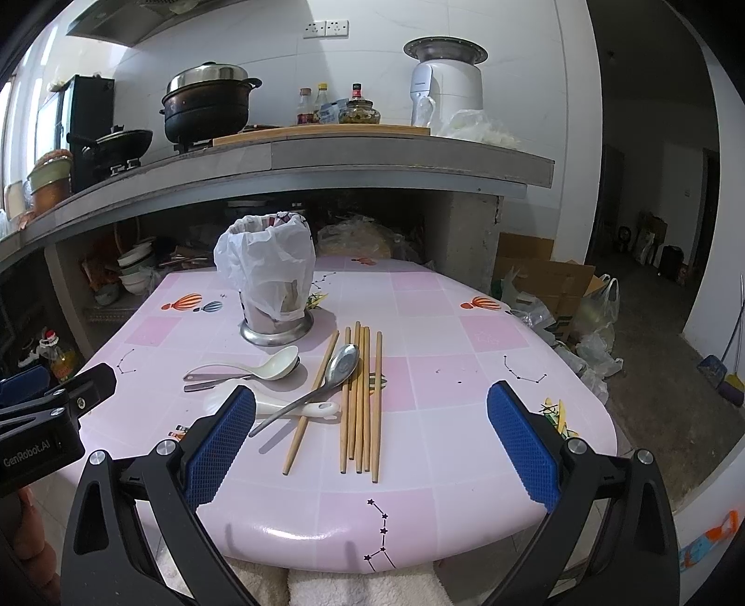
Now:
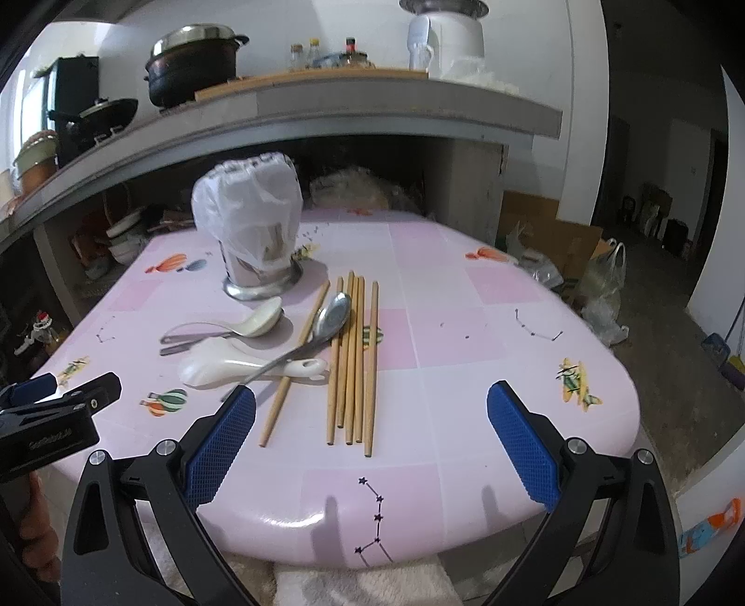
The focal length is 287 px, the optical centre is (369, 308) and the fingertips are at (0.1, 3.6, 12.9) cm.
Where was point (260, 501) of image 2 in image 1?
[281, 519]
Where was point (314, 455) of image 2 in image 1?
[329, 481]
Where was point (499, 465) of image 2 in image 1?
[488, 488]
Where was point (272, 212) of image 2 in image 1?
[289, 269]
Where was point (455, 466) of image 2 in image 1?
[448, 490]
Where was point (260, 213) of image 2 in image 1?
[278, 270]
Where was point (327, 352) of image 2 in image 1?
[338, 396]
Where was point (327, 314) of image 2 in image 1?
[338, 362]
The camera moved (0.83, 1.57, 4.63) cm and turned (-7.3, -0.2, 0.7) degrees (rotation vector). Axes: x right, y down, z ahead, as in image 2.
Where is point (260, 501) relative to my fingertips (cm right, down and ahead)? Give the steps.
Same point in image 1: (281, 519)
Lens distortion: too large to triangulate
Depth by eye ≈ 15.7 cm
Right of the camera ≈ -7.6 cm
Down from the camera ≈ 13.6 cm
Offset = (right, down, depth) - fingertips = (-7.6, 13.6, 15.7) - (0.1, 3.6, 12.9) = (-7.7, 10.0, 2.8) cm
Between the fingers? no
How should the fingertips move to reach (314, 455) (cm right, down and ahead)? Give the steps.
Same point in image 1: (329, 481)
Lens distortion: large, but it mostly cancels out here
With the camera's turn undone = (329, 481) rotated by (7.3, 0.2, -0.7) degrees = (334, 435)
Shift in x = 334 - 314 = 20 px
Pixels from centre = 334 - 369 = -35 px
Depth = (focal length · move right - pixels from centre · move ahead) / shift = (287 · 0.83 - (-35) · 4.63) / 20 = (238.21 - (-162.05)) / 20 = 400.26 / 20 = 20.0 cm
Right of the camera ≈ -4.2 cm
Down from the camera ≈ 11.5 cm
Offset = (right, down, depth) - fingertips = (-4.2, 11.5, 20.0) - (0.1, 3.6, 12.9) = (-4.3, 7.9, 7.1) cm
Between the fingers? no
